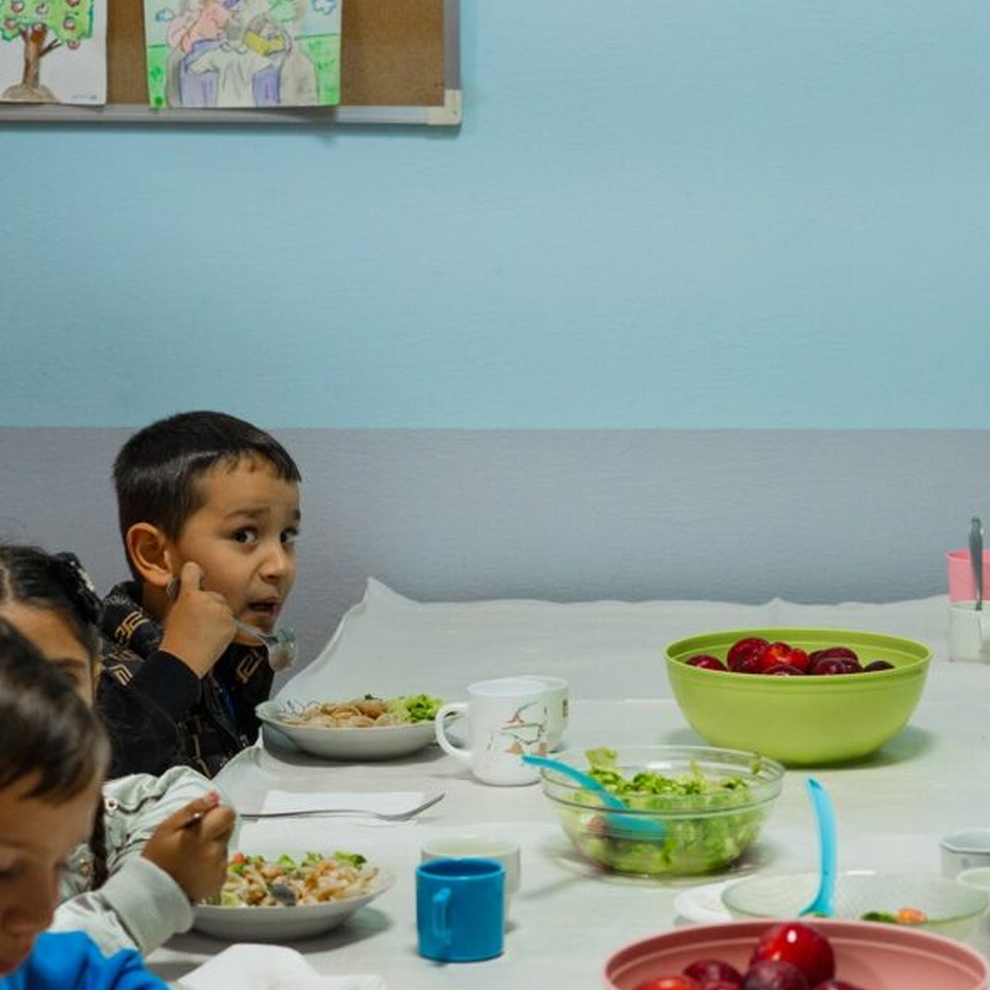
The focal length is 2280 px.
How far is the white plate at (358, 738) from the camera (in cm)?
296.5
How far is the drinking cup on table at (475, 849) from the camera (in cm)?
233.2
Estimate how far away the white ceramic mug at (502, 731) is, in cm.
285.0
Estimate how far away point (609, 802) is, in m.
2.400
